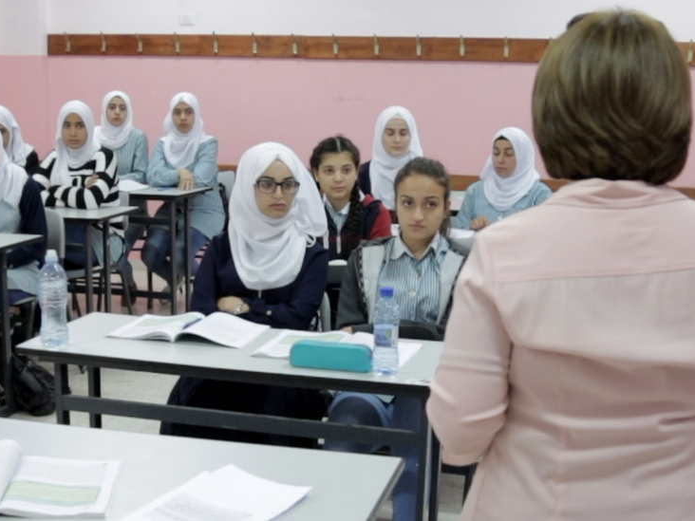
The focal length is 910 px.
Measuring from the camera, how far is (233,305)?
9.75 ft

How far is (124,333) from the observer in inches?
104

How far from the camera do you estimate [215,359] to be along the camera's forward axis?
2423mm

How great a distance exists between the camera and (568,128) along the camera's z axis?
3.69 ft

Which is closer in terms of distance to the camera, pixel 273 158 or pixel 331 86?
pixel 273 158

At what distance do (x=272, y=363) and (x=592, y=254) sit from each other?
55.0 inches

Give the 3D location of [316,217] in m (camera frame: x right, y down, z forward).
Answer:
(-0.11, -0.16, 3.31)

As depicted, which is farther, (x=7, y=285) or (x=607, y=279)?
(x=7, y=285)

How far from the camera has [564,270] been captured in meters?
1.12

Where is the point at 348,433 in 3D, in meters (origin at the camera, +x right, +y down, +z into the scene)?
(0.00, 0.45, 2.39)

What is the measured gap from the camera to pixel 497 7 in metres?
6.28

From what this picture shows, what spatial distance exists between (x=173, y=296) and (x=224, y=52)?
2.38 metres

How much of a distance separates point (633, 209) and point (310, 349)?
134cm

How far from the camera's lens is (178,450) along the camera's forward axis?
1.82 metres

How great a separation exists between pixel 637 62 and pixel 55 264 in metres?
2.35

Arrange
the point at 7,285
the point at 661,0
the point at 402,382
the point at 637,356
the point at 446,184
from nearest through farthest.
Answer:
the point at 637,356
the point at 402,382
the point at 446,184
the point at 7,285
the point at 661,0

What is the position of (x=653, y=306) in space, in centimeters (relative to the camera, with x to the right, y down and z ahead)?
(38, 6, 112)

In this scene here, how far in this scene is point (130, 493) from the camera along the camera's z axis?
5.37 ft

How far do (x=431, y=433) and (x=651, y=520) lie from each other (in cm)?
123

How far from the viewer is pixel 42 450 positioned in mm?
1821

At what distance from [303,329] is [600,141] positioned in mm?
1991

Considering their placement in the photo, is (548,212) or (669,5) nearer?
(548,212)

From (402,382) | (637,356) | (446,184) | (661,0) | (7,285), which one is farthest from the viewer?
(661,0)
